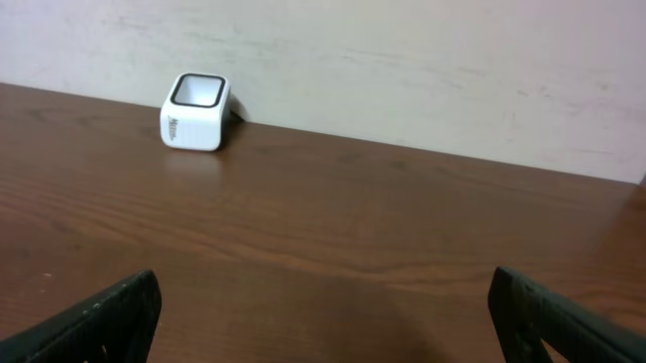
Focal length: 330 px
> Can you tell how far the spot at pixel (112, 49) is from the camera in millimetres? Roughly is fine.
The spot at pixel (112, 49) sits 577 millimetres from the camera.
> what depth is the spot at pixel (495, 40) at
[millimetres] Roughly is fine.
Seen from the camera, the spot at pixel (495, 40) lies at a depth of 514 millimetres.
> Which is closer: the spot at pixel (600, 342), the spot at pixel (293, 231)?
In the depth comparison of the spot at pixel (600, 342) and the spot at pixel (293, 231), the closer one is the spot at pixel (600, 342).
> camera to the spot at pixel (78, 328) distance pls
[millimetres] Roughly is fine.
The depth at the spot at pixel (78, 328) is 66 millimetres.
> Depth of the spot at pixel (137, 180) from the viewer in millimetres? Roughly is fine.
The spot at pixel (137, 180) is at a depth of 412 millimetres.
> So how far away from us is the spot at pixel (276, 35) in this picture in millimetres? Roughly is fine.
From the viewpoint of this photo, the spot at pixel (276, 35) is 540 millimetres away.
